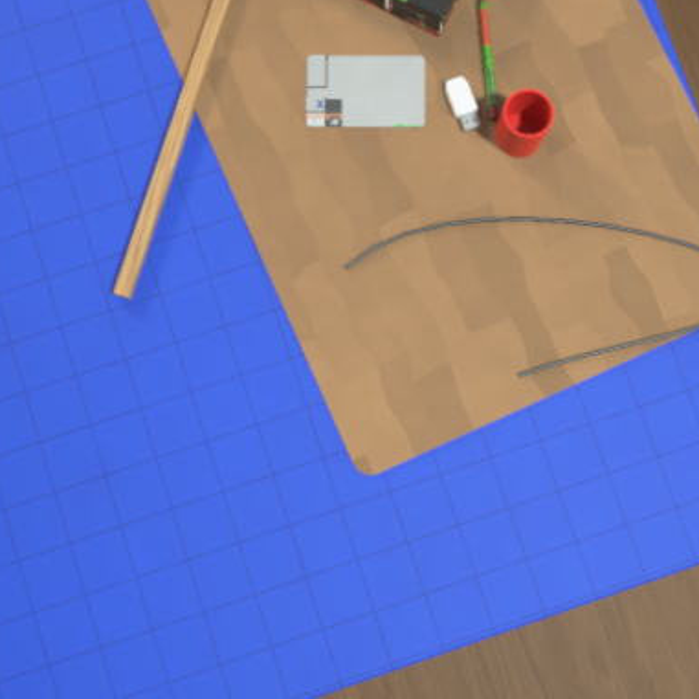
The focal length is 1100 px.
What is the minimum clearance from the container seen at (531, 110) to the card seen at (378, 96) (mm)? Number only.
52
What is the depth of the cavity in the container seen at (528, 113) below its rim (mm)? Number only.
42
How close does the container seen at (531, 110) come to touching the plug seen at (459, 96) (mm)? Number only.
12
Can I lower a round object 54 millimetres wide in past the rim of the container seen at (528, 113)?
No
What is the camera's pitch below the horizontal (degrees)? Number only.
82
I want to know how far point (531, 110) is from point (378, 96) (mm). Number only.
111
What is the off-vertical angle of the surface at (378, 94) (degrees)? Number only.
90
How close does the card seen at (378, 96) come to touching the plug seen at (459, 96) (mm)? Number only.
15
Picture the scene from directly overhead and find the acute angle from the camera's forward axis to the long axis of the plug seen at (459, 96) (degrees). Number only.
15
